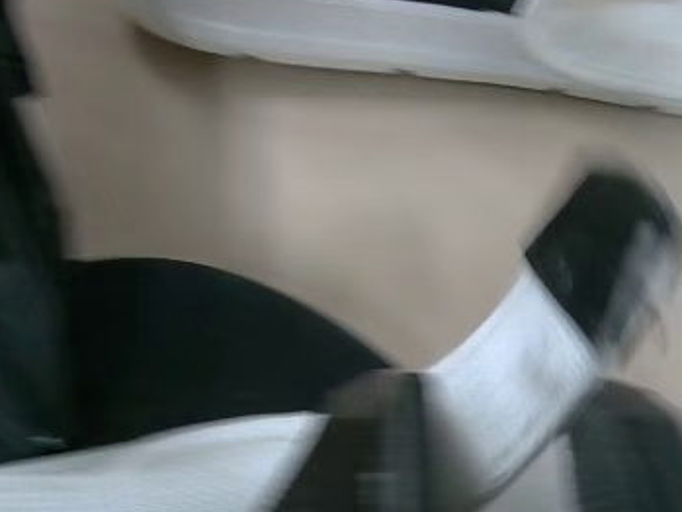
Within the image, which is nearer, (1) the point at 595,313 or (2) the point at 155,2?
(1) the point at 595,313

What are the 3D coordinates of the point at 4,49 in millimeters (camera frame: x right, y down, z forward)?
(-60, -37, 145)

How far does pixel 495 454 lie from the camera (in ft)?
0.29

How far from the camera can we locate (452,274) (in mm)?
182

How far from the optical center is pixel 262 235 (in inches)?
7.10

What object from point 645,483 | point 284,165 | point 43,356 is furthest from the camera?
point 284,165

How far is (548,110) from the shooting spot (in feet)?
0.75

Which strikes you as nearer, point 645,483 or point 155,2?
point 645,483

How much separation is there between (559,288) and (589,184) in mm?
13

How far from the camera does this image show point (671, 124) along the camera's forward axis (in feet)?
0.78

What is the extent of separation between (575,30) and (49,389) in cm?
16.5

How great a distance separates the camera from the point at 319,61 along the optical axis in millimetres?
212

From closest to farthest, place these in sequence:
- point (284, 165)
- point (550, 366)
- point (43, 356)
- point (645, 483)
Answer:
point (645, 483) → point (550, 366) → point (43, 356) → point (284, 165)

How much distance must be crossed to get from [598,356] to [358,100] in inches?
5.66

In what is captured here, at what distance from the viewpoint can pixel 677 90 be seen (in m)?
0.23

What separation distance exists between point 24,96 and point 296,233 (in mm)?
64

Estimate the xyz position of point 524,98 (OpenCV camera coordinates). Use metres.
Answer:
(0.056, -0.048, 0.231)

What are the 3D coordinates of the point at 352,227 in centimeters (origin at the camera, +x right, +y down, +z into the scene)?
(0.3, -0.7, 18.7)

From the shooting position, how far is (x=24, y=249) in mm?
130

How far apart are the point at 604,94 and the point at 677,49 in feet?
0.08

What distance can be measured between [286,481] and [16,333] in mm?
69

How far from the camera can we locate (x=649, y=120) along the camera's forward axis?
0.778 feet

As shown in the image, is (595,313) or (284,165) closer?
(595,313)
